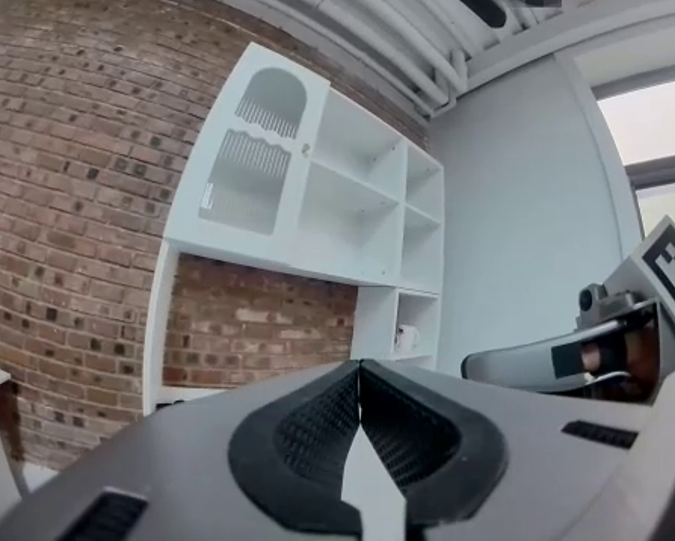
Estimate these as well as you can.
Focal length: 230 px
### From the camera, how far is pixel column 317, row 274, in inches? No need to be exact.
The camera sees pixel column 317, row 274 at a depth of 28 inches.

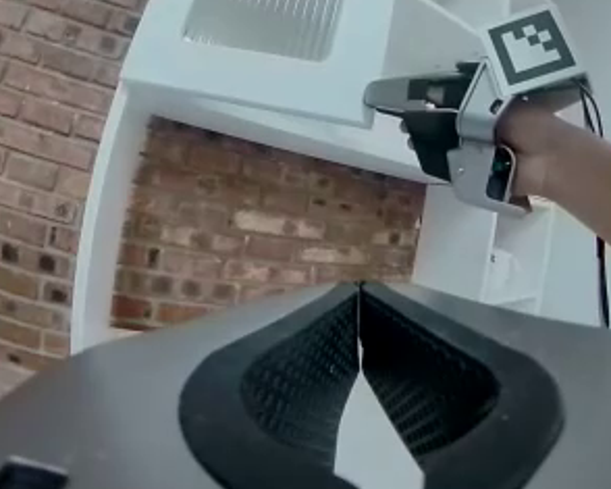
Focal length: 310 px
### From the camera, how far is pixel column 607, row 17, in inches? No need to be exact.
The camera sees pixel column 607, row 17 at a depth of 25 inches.

